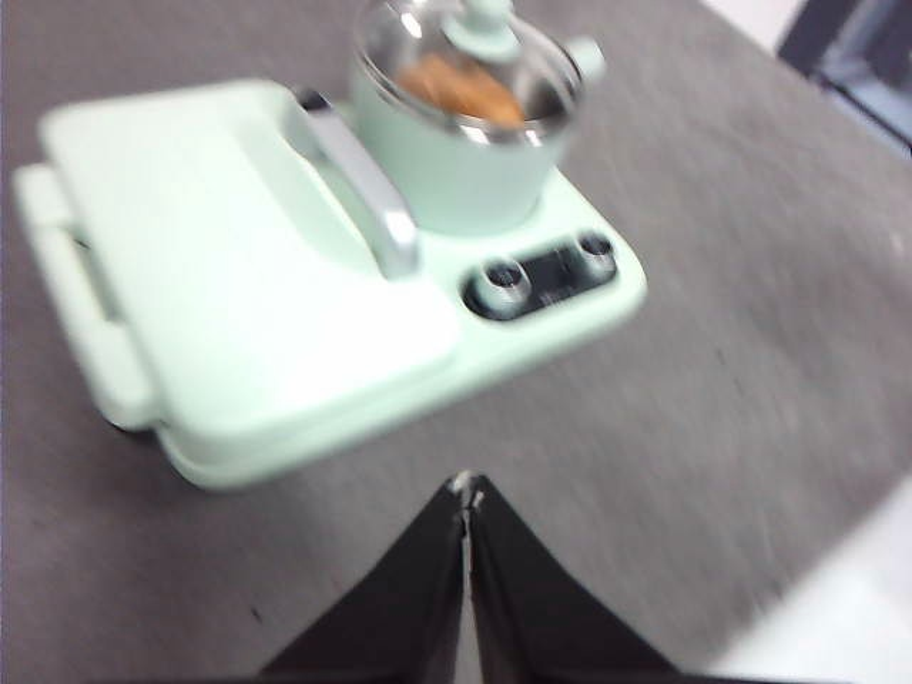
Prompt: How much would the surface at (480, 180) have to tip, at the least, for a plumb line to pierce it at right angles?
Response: 89°

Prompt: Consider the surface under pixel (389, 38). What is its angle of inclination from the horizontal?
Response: 37°

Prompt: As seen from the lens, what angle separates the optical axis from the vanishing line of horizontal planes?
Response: 51°

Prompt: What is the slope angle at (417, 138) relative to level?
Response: 89°

